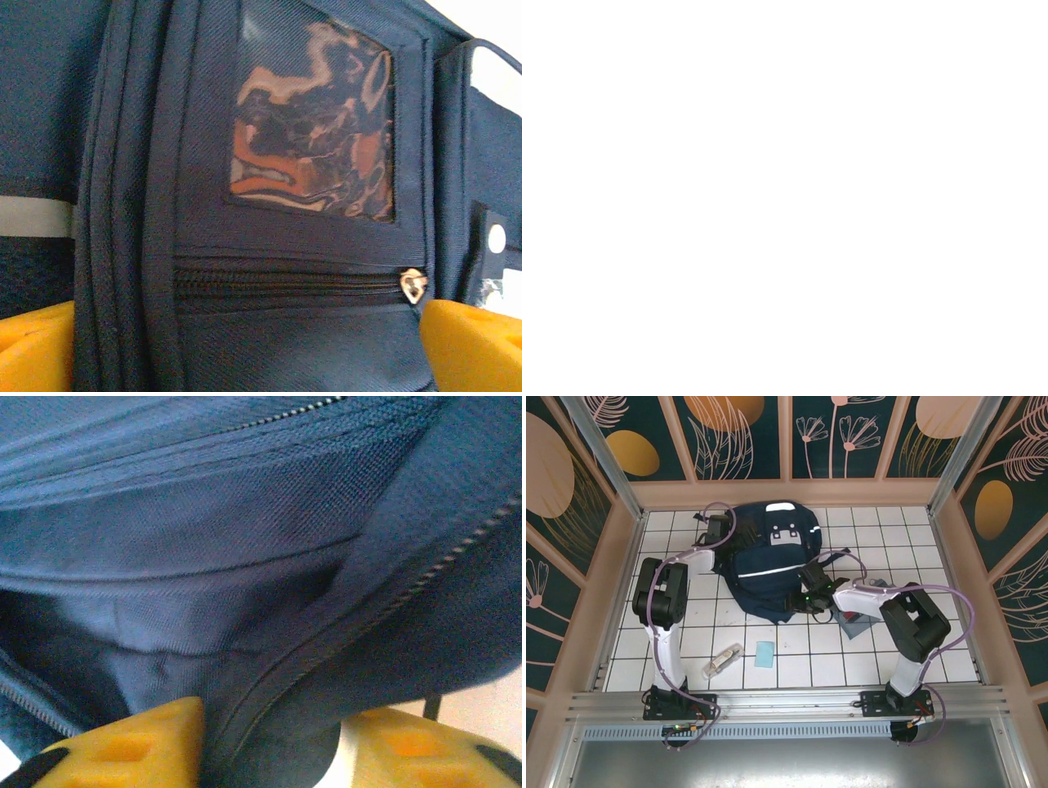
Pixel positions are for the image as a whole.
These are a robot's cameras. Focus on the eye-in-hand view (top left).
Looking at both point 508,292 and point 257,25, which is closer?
point 257,25

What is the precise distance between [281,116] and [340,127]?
0.094 feet

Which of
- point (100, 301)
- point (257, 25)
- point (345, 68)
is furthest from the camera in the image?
point (345, 68)

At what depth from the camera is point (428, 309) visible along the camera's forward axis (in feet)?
0.30

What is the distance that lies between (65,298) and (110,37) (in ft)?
0.26

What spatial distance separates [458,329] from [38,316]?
0.10 m

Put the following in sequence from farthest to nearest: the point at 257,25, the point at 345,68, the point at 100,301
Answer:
the point at 345,68, the point at 257,25, the point at 100,301

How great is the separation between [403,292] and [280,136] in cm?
8.1

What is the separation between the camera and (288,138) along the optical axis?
11.9 centimetres

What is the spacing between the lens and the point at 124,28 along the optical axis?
9.3 centimetres

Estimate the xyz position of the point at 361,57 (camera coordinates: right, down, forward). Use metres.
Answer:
(0.046, -0.063, 0.144)

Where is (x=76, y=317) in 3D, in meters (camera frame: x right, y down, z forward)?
(-0.044, 0.029, 0.077)

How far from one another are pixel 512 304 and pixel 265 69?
168 mm

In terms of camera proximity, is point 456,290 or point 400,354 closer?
point 400,354

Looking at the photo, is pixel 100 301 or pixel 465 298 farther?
pixel 465 298

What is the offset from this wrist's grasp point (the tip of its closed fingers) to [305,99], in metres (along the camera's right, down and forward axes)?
(0.017, -0.073, 0.032)

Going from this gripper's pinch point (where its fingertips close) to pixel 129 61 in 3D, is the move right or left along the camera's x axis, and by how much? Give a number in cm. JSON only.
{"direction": "left", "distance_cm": 3.9}

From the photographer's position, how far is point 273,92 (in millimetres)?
118

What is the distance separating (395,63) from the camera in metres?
0.15

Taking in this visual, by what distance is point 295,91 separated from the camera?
124 mm

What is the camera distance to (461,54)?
6.30 inches

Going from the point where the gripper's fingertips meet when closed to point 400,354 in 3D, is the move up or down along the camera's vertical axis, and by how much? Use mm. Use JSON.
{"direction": "down", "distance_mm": 24}

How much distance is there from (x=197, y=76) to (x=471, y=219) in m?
0.14

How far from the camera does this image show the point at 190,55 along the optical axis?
3.89 inches

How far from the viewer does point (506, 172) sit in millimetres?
181

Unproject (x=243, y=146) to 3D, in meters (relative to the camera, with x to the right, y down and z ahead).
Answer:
(-0.005, -0.017, 0.108)

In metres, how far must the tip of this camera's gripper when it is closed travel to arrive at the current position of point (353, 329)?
0.04
